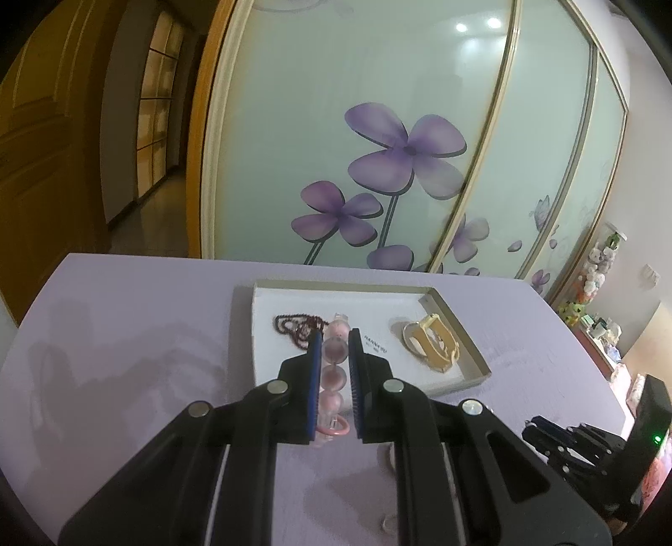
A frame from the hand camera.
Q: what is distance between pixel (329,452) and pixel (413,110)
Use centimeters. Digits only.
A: 77.6
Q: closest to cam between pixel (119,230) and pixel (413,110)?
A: pixel (413,110)
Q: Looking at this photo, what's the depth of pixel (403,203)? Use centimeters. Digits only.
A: 78.3
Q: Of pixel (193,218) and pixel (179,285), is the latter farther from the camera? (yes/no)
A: No.
